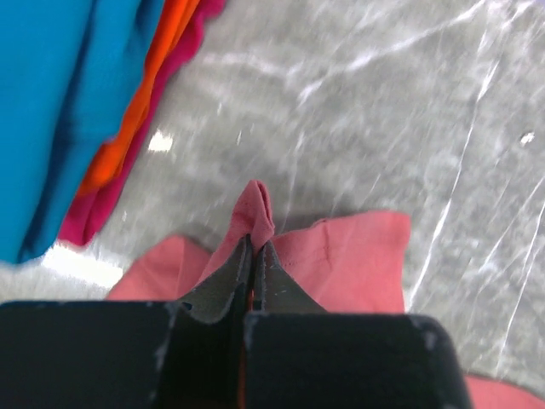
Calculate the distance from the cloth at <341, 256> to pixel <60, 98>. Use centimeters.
Roughly 18.7 centimeters.
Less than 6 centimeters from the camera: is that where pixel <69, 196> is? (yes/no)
No
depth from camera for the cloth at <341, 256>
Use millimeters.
Roughly 235 millimeters from the viewpoint.
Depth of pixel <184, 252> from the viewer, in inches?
The depth is 8.0 inches.
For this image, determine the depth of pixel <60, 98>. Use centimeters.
Estimated at 11.1 centimeters.
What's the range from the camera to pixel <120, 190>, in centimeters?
Somewhere near 18.9 centimeters.
